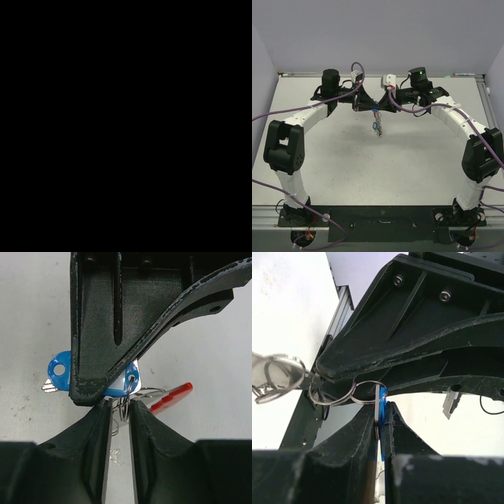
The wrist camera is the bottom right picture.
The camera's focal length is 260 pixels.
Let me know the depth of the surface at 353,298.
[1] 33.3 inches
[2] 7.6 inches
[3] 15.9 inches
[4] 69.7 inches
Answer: [1] 33.3 inches
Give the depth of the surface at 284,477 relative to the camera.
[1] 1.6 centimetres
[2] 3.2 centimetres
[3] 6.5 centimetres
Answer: [2] 3.2 centimetres
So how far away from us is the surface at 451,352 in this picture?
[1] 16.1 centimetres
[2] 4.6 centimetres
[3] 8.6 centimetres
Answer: [1] 16.1 centimetres
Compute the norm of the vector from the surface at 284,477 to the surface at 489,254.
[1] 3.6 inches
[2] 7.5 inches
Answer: [2] 7.5 inches
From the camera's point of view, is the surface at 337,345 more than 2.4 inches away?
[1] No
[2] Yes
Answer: [2] Yes
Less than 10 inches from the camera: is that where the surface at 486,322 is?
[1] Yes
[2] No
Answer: [1] Yes
